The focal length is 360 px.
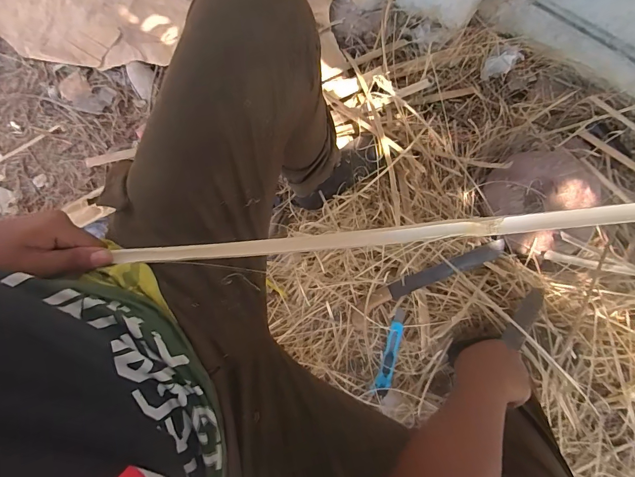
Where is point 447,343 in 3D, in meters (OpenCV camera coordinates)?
(0.256, 0.207, 0.719)

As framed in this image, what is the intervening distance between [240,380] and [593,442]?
27.50 inches

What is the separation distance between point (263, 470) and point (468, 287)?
1.624ft

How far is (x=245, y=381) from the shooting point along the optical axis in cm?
38.6

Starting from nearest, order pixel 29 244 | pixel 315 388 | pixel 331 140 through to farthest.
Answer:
pixel 29 244 < pixel 315 388 < pixel 331 140

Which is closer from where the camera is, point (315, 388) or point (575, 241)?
point (315, 388)

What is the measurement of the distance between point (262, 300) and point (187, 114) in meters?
0.217

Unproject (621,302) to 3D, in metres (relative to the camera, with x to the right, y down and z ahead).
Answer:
(0.575, 0.121, 0.687)

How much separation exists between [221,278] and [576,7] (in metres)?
0.843

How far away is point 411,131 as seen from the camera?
0.799m

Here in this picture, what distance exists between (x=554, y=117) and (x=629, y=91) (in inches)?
5.62

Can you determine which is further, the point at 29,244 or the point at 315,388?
the point at 315,388

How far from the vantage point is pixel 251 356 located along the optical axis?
40.2 cm

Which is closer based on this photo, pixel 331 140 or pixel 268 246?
pixel 268 246

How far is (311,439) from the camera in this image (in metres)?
0.367

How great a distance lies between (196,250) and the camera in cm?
37.0

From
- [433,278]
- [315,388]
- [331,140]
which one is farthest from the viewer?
[433,278]

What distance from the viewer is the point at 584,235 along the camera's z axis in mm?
660

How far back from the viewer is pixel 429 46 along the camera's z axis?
852 millimetres

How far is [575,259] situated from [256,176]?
24.51 inches

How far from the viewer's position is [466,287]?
691 mm

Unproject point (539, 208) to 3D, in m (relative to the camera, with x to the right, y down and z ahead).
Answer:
(0.425, -0.058, 0.696)

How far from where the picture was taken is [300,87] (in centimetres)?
38.4
